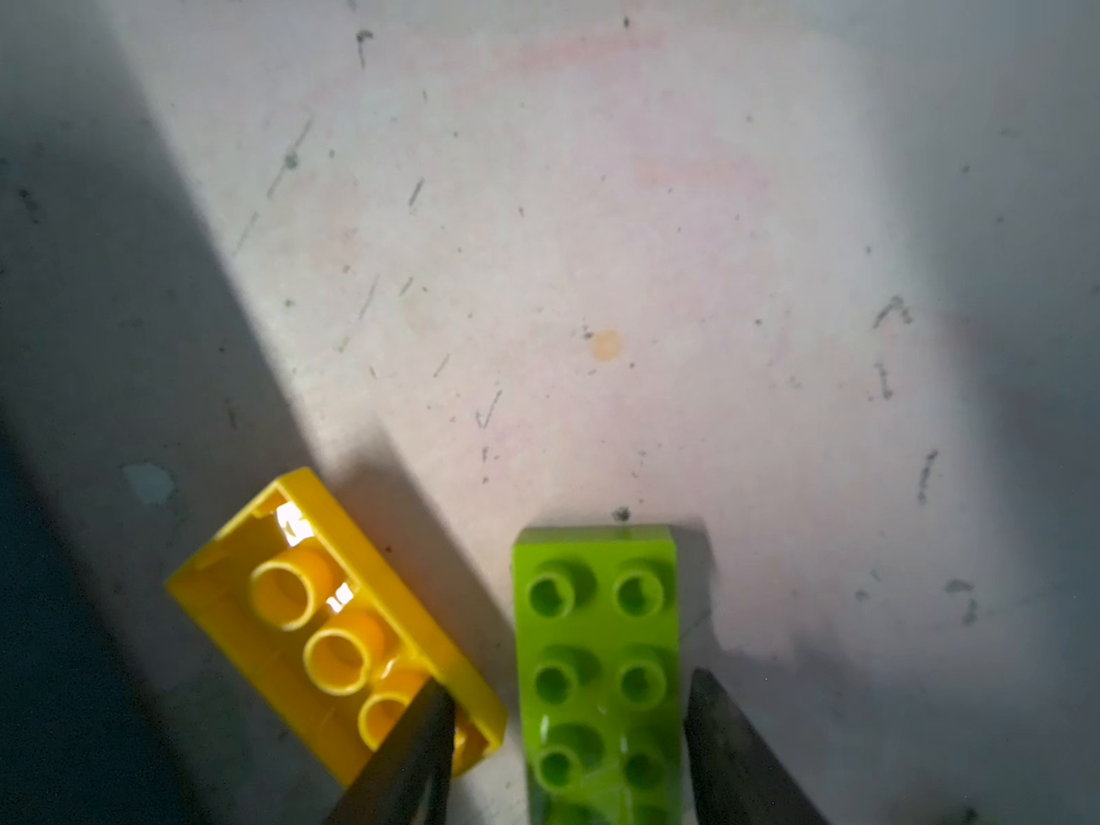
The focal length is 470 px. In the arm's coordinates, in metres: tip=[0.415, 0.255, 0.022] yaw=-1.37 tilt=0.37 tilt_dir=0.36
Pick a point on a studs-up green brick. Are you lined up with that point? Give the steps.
Studs-up green brick: pixel (596, 577)
Going straight down, the gripper lands at: (557, 696)
Gap right in the image ~ 0.008 m
Gap up in the image ~ 0.027 m
Image right, in the arm's axes = (cos(yaw), sin(yaw)) = (cos(-1.37), sin(-1.37)) = (0.199, -0.980)
Image up, in the arm's axes = (-sin(yaw), cos(yaw)) = (0.980, 0.199)
Move = gap right * image right + gap up * image up = 0.008 * (0.199, -0.980) + 0.027 * (0.980, 0.199) = (0.028, -0.002) m
Goal = tip + move = (0.415, 0.255) + (0.028, -0.002) = (0.443, 0.253) m
Length of the move = sqrt(0.028**2 + (-0.002)**2) = 0.028 m
Lined up (within 0.02 m)? 0.028 >= 0.02, so no
